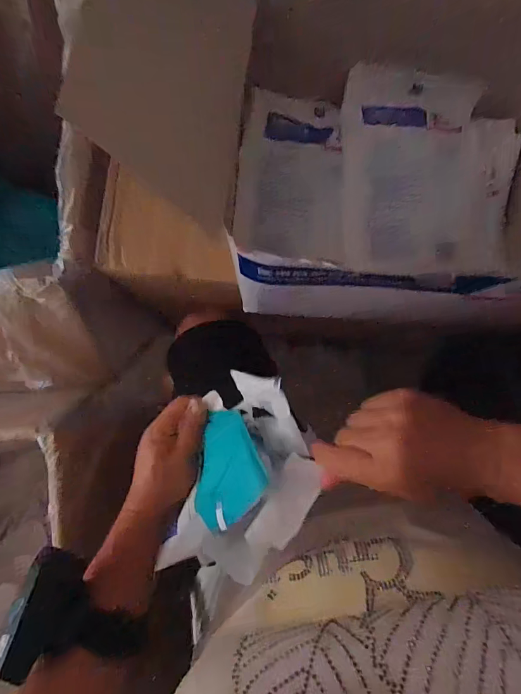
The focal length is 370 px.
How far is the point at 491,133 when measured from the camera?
1.089ft

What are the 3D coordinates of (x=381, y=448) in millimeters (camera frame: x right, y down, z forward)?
(79, 66, 241)

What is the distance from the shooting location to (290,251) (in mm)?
314

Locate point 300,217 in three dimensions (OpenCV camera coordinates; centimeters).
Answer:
(3.5, -11.4, 31.8)

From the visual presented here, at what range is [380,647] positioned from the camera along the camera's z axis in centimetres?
16.8

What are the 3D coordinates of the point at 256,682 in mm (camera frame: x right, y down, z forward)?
(-2, 149, 165)

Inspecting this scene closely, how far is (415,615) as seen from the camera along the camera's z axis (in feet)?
0.582

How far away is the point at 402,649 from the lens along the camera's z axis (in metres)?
0.166

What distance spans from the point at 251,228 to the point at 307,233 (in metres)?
0.049

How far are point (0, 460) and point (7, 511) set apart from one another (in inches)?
4.42

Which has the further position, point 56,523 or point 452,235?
point 56,523

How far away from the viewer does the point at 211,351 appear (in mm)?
519

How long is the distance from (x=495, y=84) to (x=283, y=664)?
1.529 feet

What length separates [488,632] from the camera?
0.551 ft

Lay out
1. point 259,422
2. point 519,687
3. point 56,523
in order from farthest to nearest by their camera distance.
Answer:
point 56,523
point 259,422
point 519,687

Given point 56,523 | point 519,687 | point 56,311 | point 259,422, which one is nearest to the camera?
point 519,687

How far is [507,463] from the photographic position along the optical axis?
0.241m

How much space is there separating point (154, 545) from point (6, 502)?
0.702 metres

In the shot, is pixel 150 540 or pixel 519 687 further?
pixel 150 540

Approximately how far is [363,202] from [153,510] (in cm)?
32.6

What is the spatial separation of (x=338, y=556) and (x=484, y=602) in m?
0.096

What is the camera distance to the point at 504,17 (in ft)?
1.008

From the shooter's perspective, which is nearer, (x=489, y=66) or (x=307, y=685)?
(x=307, y=685)
